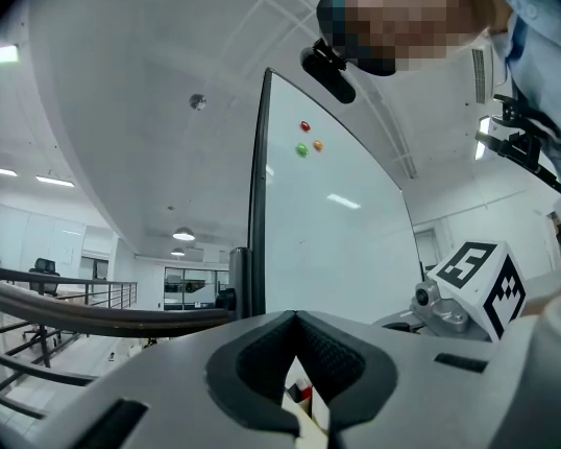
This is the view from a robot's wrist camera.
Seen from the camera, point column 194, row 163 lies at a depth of 109 inches.
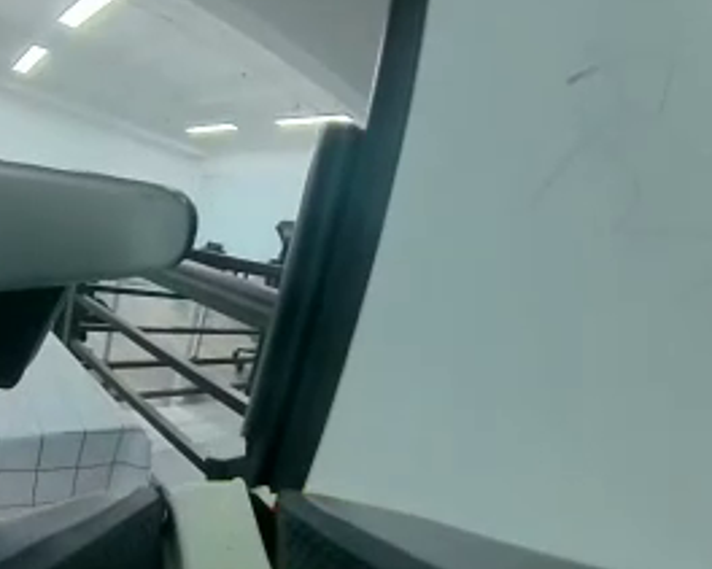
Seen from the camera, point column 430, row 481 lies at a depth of 6 inches.
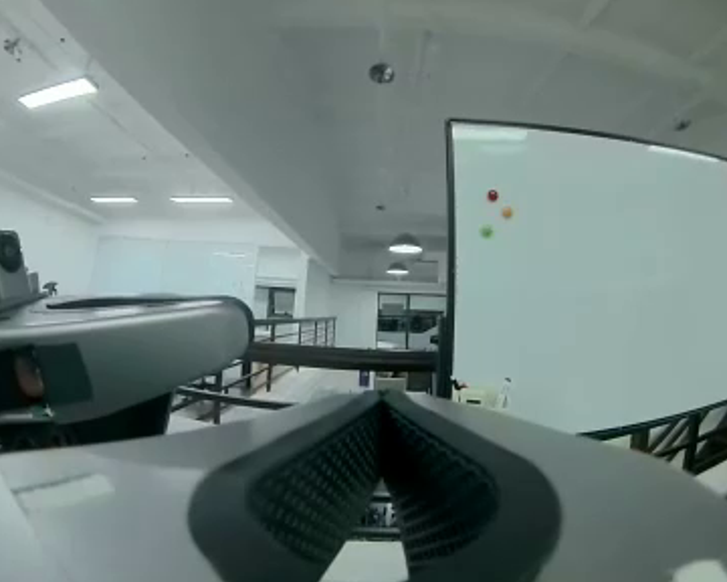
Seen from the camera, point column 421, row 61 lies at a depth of 90 inches.
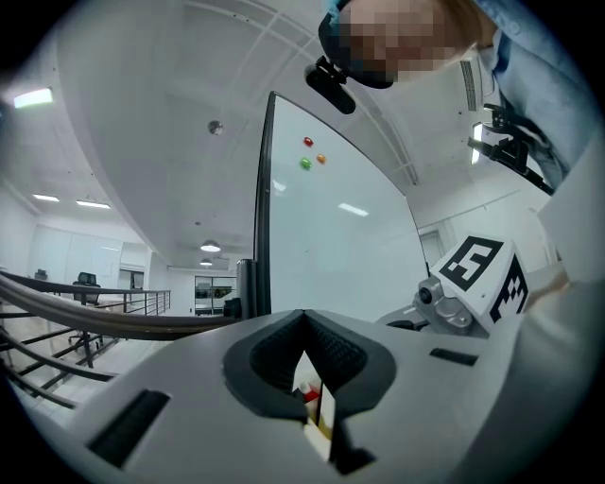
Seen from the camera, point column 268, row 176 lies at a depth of 9 inches.
